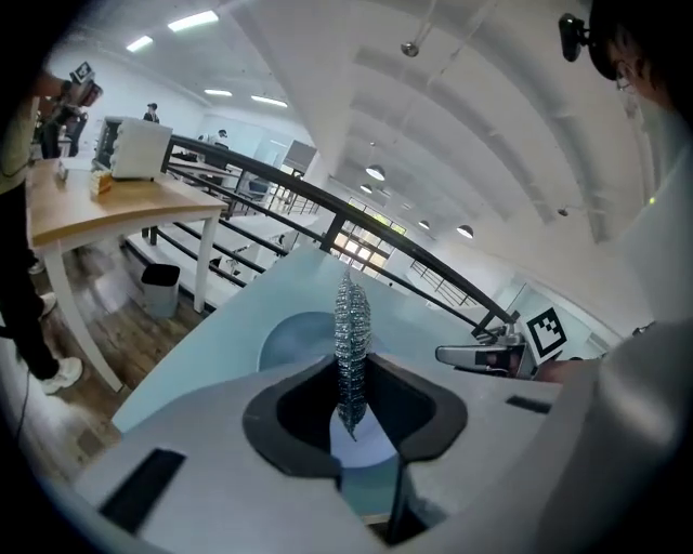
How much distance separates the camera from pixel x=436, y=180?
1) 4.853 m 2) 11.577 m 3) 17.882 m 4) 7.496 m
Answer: 1
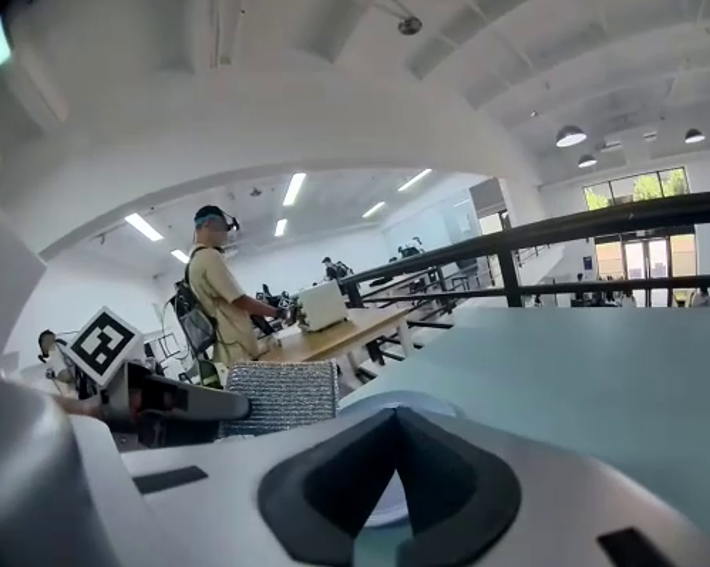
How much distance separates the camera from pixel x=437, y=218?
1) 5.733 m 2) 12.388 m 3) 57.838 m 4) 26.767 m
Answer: 1
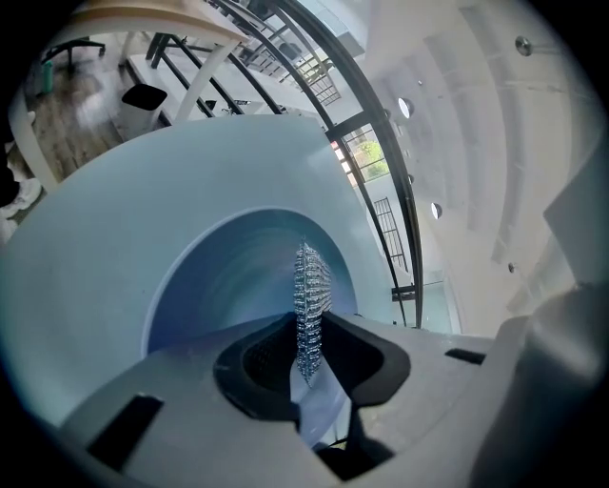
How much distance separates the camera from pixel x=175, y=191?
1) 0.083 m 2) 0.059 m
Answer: 1
